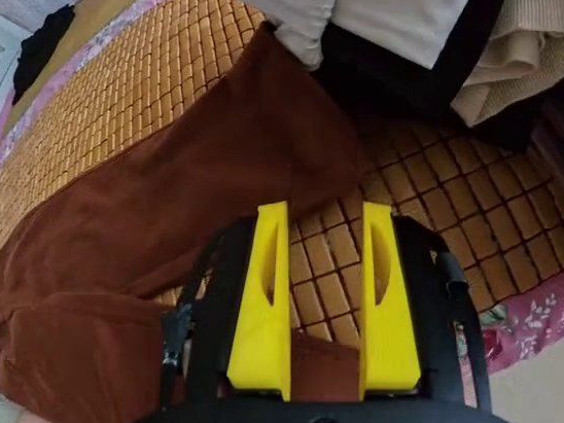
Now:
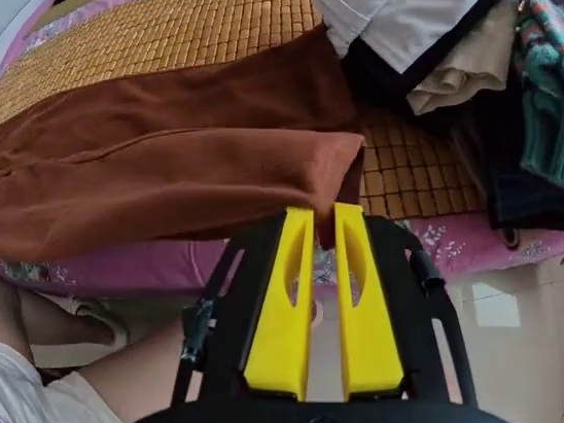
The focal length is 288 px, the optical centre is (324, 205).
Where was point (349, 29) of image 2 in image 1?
[308, 16]
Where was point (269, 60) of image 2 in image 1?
[219, 100]
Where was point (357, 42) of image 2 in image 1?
[331, 33]
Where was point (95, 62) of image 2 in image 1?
[51, 165]
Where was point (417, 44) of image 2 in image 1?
[444, 1]
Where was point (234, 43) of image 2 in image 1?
[178, 90]
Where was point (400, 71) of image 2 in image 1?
[428, 63]
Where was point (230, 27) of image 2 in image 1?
[169, 69]
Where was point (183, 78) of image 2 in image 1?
[130, 162]
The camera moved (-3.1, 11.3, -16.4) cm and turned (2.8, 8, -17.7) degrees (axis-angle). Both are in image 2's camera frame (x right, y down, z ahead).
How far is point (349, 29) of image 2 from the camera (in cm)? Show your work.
Same point in image 1: (308, 16)
Lens distortion: too large to triangulate
Estimated depth ≈ 35.6 cm
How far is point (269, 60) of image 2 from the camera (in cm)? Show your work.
Same point in image 1: (219, 100)
Lens distortion: too large to triangulate
Estimated depth ≈ 46.4 cm
